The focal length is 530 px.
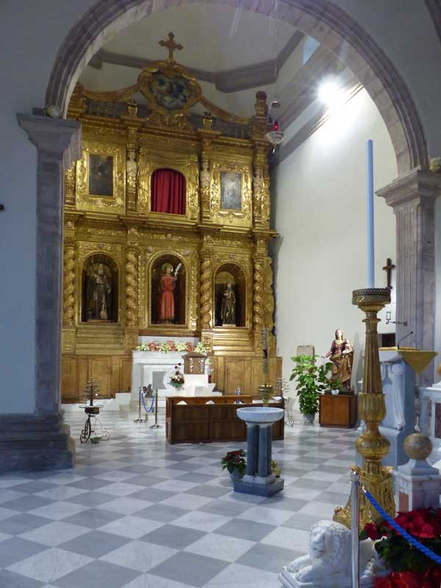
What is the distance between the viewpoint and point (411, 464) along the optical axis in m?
3.23

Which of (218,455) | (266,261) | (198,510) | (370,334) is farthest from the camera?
(266,261)

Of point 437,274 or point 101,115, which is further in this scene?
point 101,115

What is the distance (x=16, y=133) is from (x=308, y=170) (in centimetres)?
1005

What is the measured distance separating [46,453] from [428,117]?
318 inches

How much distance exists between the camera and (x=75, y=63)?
24.5 feet

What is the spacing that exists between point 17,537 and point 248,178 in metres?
15.0

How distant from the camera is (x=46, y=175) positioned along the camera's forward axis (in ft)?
23.6

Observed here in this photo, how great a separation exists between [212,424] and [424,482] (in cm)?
629

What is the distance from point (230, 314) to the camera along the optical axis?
17531 millimetres

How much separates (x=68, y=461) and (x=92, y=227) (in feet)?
34.0

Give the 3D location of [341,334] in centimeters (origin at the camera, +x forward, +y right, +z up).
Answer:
(1231, 279, -92)

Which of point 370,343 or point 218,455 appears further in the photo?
point 218,455

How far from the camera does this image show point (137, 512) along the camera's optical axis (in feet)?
16.8

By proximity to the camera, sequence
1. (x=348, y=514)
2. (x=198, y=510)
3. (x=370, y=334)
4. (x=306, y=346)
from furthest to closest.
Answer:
(x=306, y=346) > (x=198, y=510) > (x=348, y=514) > (x=370, y=334)

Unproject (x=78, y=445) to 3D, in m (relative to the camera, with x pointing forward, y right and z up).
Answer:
(8.82, -2.35, -2.50)

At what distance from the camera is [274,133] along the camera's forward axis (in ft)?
38.6

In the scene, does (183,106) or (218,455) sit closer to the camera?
(218,455)

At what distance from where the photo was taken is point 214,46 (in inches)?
713

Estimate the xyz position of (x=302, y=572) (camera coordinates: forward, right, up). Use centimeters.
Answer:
(303, 47, -158)

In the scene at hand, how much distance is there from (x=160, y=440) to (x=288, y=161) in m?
10.8

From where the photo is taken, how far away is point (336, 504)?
218 inches

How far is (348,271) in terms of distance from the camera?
13.0 m
